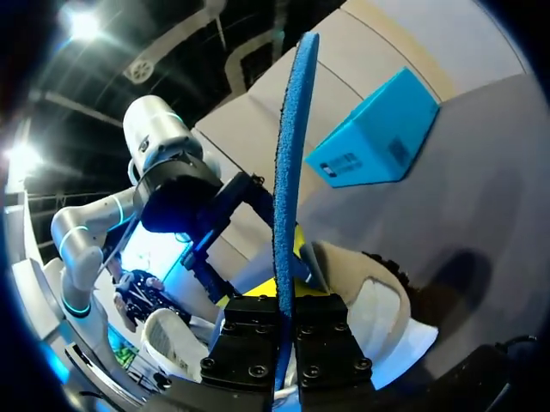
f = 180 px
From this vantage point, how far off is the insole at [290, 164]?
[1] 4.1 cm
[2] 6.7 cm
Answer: 2
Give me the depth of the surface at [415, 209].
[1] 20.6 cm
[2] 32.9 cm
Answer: 1
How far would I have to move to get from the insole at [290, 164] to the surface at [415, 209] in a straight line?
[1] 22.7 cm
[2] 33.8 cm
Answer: 1
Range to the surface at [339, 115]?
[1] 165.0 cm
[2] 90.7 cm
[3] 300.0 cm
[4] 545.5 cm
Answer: 1
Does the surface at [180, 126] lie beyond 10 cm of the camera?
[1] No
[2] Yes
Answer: 2
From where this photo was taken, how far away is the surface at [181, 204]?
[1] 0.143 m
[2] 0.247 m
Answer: 1
